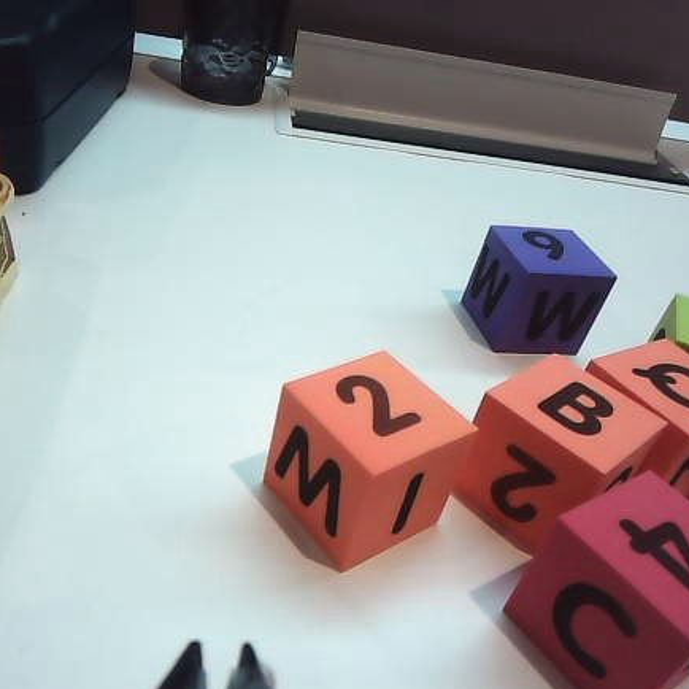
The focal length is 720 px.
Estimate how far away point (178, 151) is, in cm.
53.0
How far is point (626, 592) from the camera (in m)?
0.210
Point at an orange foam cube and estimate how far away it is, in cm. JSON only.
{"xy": [559, 437], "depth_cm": 25.7}
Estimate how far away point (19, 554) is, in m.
0.242
